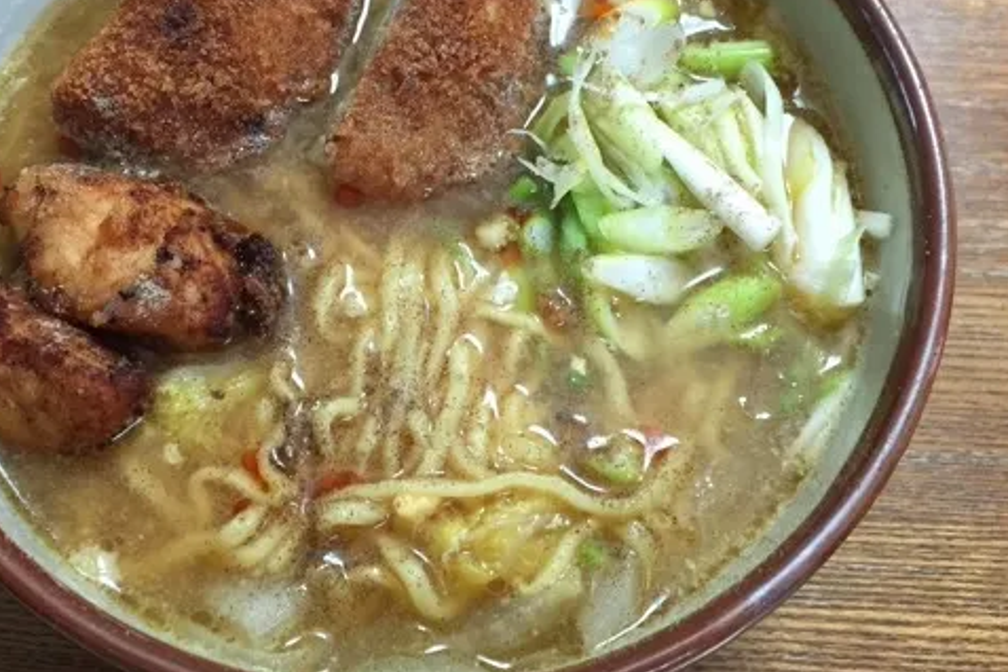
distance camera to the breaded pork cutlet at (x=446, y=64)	37.7 cm
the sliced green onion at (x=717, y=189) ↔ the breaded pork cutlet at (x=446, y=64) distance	5.7 cm
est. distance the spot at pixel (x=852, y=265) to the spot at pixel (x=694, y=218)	3.0 cm
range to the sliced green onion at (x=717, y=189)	36.7 cm
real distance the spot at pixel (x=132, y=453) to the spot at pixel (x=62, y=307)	2.9 cm
